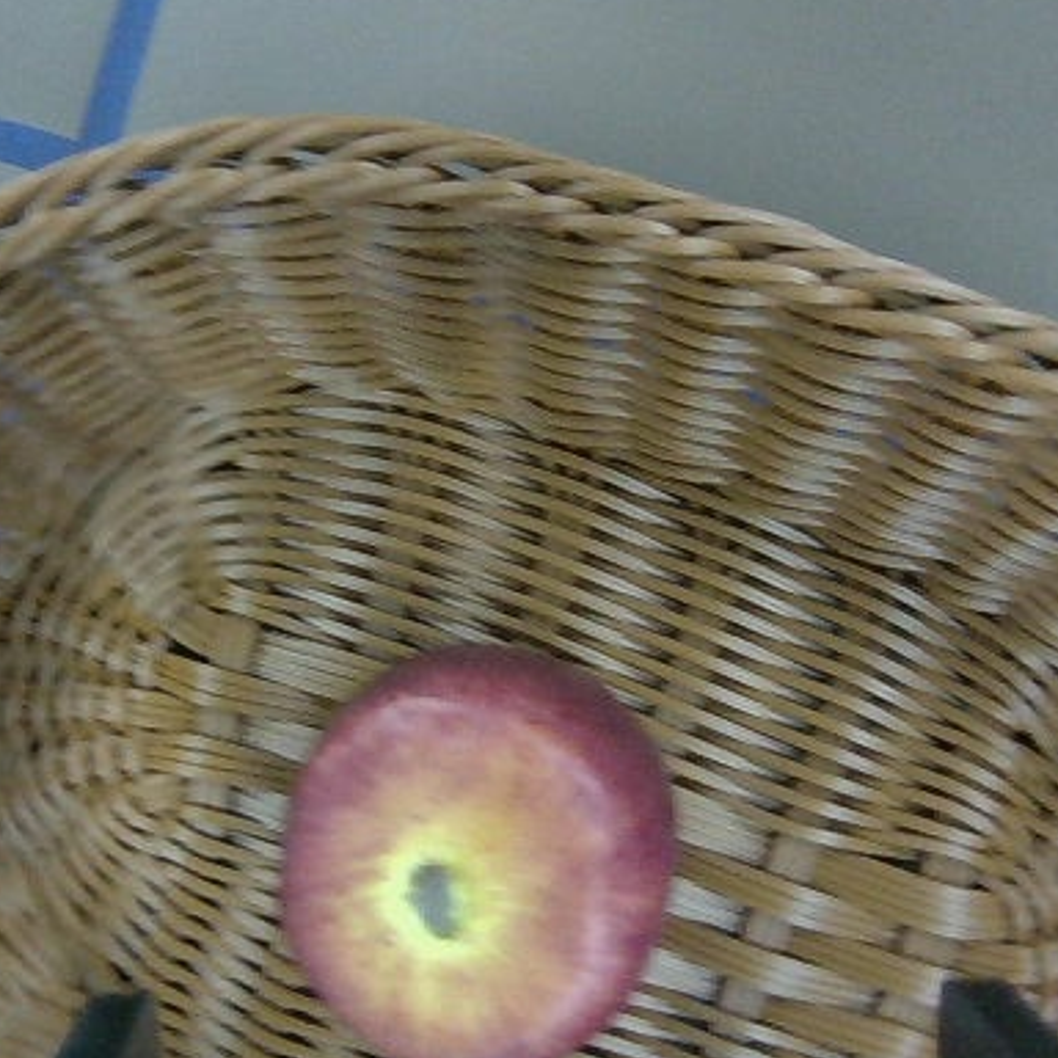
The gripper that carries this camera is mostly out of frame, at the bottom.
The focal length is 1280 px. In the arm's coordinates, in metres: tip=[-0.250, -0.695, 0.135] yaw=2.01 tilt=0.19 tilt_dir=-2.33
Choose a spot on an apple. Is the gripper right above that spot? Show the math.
Apple: at (480, 814)
Where the gripper would land: (542, 904)
Gap right in the image ~ -0.010 m
Gap up in the image ~ 0.016 m
Image right, in the arm's axes = (cos(yaw), sin(yaw)) = (cos(2.01), sin(2.01)) = (-0.425, 0.905)
Image up, in the arm's axes = (-sin(yaw), cos(yaw)) = (-0.905, -0.425)
Move = gap right * image right + gap up * image up = -0.010 * (-0.425, 0.905) + 0.016 * (-0.905, -0.425) = (-0.010, -0.016) m
Target = tip + move = (-0.250, -0.695) + (-0.010, -0.016) = (-0.260, -0.711) m
Length of the move = sqrt((-0.010)**2 + (-0.016)**2) = 0.019 m
Lined up (within 0.02 m)? 0.019 < 0.02, so yes
